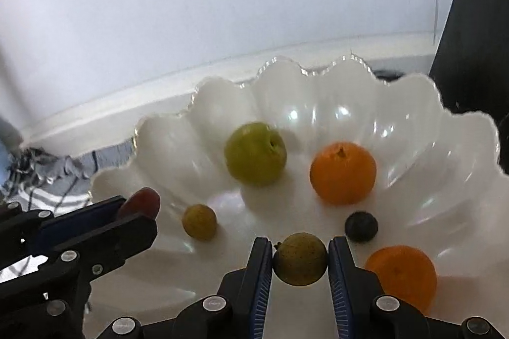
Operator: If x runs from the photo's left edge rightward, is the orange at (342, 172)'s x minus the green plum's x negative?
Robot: No
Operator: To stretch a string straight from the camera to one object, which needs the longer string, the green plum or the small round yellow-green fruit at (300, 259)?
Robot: The green plum
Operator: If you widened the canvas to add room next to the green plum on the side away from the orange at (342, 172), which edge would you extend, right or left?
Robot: Left
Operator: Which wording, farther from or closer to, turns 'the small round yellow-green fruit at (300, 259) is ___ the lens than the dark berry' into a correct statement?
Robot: Closer to
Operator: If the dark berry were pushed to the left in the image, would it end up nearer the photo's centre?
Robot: Yes
